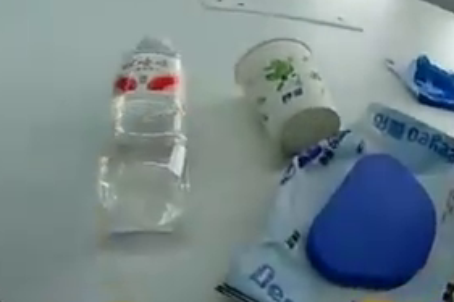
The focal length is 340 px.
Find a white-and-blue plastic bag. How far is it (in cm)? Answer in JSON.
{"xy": [272, 278], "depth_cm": 15.4}
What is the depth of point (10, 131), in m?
0.22
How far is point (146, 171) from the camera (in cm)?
19.1
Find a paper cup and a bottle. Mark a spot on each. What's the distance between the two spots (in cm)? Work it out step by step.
Paper cup: at (278, 79), depth ≈ 25.6 cm
Bottle: at (142, 170), depth ≈ 19.1 cm
Gap across the image ≈ 10.8 cm
Depth gap = 25.6 - 19.1 = 6.5 cm
Total distance = √(gap across the image² + depth gap²) = √(10.8² + 6.5²) = 12.6 cm
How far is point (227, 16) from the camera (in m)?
0.46
